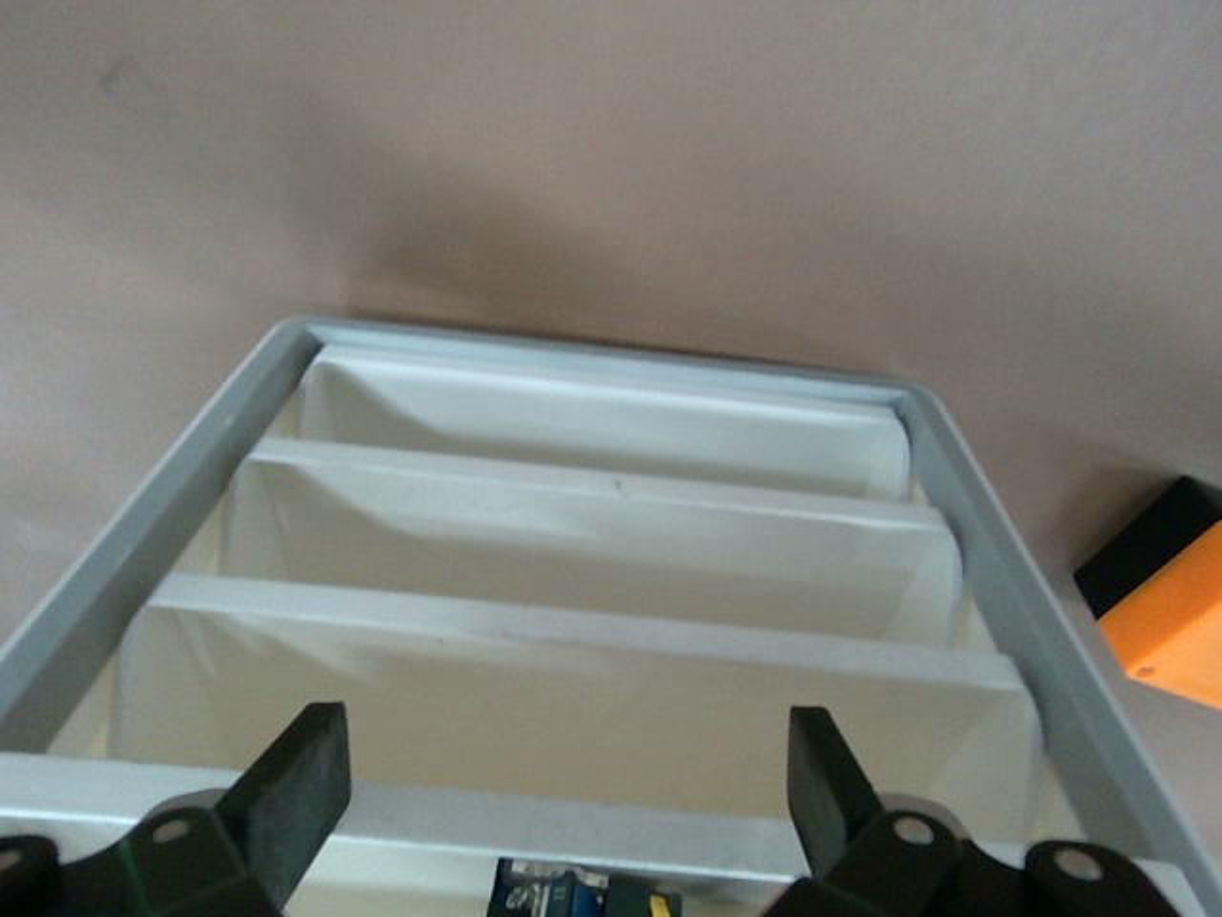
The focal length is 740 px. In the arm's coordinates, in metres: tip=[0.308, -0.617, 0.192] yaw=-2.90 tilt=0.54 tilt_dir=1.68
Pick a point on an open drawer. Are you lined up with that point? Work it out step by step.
Open drawer: at (571, 812)
Going straight down, the gripper lands at: (624, 352)
Offset right in the picture ≈ 0.001 m
Offset up in the picture ≈ -0.008 m
Picture right, in the arm's axes = (cos(yaw), sin(yaw)) = (cos(-2.90), sin(-2.90)) = (-0.971, -0.239)
Picture up, in the arm's axes = (-sin(yaw), cos(yaw)) = (0.239, -0.971)
Move = offset right · picture right + offset up · picture up = 0.001 · (-0.971, -0.239) + (-0.008) · (0.239, -0.971) = (-0.003, 0.008) m
Target = tip + move = (0.308, -0.617) + (-0.003, 0.008) = (0.305, -0.609) m
Length of the move = √((-0.003)² + 0.008²) = 0.009 m
Lined up (within 0.02 m)? 0.009 < 0.02, so yes
